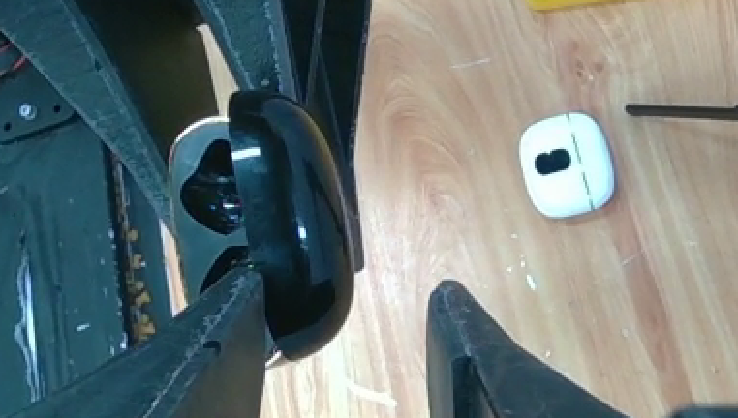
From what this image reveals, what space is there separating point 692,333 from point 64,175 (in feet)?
1.303

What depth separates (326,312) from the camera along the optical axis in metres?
0.150

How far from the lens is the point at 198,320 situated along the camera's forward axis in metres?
0.117

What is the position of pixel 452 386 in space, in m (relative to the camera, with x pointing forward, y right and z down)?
(0.095, 0.010, 0.020)

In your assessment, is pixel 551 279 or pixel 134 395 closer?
pixel 134 395

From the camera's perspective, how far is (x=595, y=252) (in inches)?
17.25

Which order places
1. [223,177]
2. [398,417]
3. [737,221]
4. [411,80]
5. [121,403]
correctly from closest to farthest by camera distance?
[121,403]
[223,177]
[737,221]
[398,417]
[411,80]

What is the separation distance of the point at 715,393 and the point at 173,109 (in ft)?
1.061

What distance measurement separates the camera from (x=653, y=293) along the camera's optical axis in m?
0.425

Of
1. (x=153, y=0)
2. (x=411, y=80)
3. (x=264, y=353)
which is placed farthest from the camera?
(x=411, y=80)

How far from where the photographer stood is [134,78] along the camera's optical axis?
0.586 ft

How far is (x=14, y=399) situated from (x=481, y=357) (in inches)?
19.31

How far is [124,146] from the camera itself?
0.179m

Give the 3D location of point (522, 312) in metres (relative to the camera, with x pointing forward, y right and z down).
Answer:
(0.443, 0.082, 0.055)

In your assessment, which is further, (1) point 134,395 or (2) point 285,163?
(2) point 285,163

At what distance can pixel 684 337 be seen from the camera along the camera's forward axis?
415mm

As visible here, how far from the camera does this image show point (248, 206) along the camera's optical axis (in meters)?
0.152

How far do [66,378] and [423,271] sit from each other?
0.234 m

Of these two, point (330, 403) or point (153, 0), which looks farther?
point (330, 403)

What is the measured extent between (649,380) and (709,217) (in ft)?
0.291

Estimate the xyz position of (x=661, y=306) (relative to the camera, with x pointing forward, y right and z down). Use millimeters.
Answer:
(422, 149, 50)

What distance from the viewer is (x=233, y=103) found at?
16.0cm

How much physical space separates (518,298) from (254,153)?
12.41 inches
